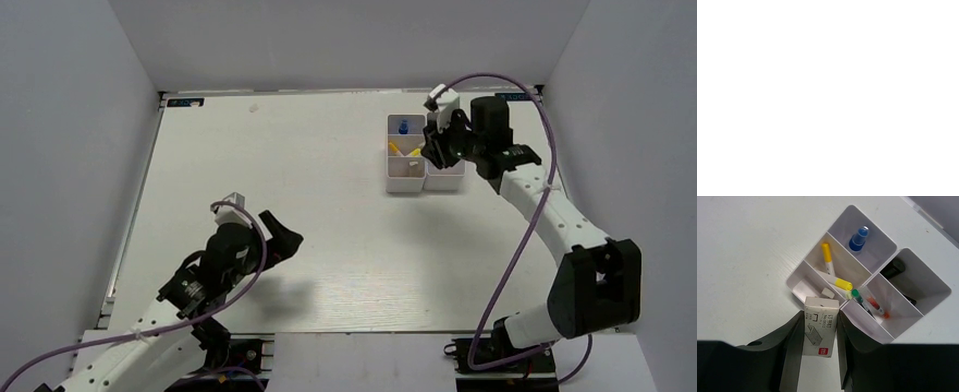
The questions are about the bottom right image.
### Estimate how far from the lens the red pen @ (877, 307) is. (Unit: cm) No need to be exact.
29

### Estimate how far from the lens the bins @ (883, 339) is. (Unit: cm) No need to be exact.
28

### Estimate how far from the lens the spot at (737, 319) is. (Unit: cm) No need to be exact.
31

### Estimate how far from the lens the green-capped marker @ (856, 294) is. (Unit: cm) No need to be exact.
23

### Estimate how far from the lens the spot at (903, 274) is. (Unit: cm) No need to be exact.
26

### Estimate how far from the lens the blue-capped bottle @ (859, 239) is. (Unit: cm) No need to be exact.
23

